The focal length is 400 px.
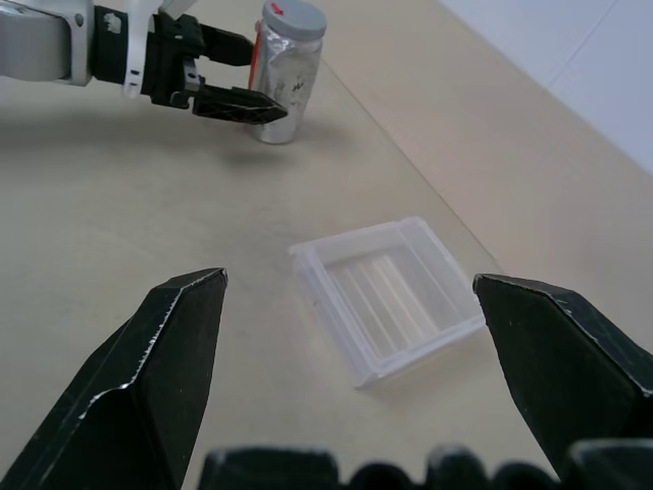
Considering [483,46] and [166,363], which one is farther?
[483,46]

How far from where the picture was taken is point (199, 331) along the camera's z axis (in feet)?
0.270

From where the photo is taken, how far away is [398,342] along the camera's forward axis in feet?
0.919

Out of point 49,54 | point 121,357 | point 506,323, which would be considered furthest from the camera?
point 49,54

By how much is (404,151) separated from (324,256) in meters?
0.185

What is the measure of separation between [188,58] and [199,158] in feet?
0.268

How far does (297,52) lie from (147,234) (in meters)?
0.181

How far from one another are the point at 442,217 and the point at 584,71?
382mm

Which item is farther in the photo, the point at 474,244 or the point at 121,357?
the point at 474,244

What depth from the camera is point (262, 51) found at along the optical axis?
32.0 centimetres

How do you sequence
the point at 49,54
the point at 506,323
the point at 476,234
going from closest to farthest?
the point at 506,323, the point at 49,54, the point at 476,234

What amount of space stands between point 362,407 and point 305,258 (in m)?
0.108

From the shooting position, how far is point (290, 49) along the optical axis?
0.311 meters

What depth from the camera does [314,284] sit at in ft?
0.937

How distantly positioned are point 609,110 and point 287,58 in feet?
1.607

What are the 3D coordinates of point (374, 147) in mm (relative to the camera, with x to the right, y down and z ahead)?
(58, -106, 434)

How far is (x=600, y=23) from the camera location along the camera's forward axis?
21.06 inches

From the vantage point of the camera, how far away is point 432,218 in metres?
0.381

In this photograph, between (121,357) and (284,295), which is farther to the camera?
(284,295)

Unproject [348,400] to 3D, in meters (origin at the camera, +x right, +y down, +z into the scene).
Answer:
(0.017, 0.099, 0.254)

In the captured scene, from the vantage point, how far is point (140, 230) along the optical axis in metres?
0.287

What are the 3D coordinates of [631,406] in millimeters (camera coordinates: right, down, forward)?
(45, 23, 58)

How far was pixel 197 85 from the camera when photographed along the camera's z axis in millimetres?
296
